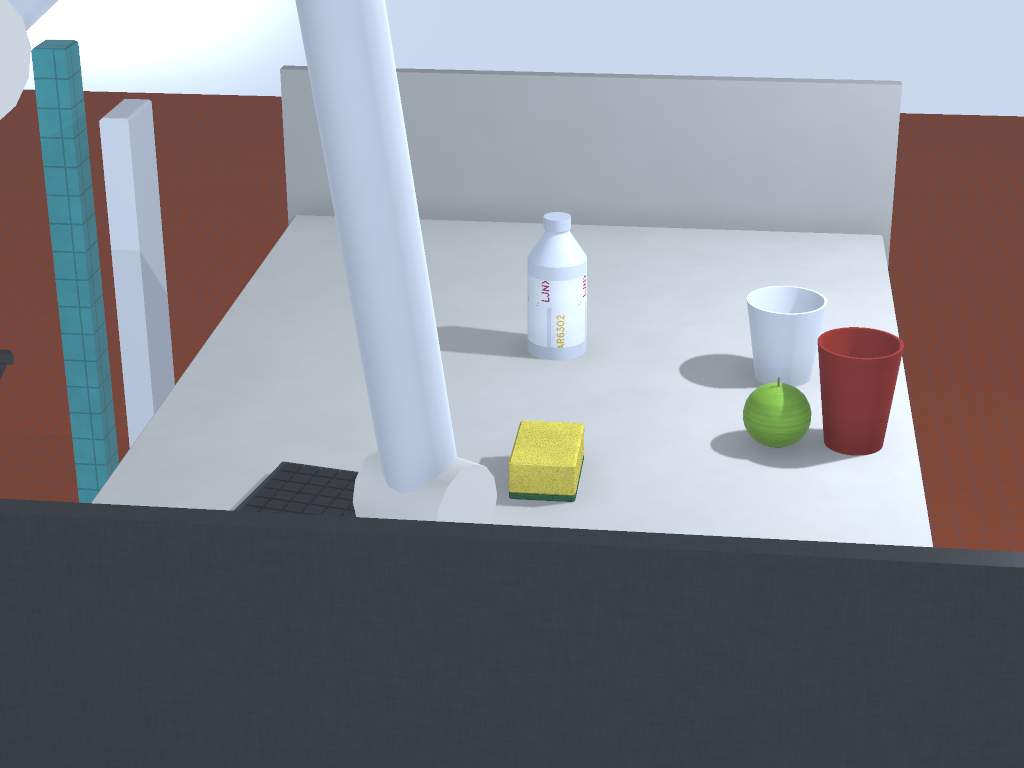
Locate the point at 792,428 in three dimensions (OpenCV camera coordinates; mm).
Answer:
(276, 44, 1890)

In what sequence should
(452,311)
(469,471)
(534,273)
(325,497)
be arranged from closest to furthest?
(469,471)
(325,497)
(534,273)
(452,311)

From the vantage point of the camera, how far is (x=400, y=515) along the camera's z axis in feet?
4.895

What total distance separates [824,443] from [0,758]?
932mm

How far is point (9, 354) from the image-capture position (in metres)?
1.105

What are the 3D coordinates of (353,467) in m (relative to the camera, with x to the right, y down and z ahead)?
(-0.155, 0.082, 1.886)

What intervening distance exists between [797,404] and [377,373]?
1.953 feet

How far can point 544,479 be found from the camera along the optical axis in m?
1.808

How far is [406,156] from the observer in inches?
53.54

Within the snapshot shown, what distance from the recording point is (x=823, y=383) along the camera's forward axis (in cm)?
189.4

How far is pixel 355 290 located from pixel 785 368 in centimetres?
76.3

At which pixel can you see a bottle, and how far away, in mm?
(557, 292), 2101 mm

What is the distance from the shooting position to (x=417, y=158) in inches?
100.48

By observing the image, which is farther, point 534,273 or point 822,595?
point 534,273

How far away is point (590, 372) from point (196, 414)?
42.8 cm

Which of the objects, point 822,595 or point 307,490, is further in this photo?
point 307,490

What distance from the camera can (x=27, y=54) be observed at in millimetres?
1073

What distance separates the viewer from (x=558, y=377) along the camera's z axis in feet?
6.852
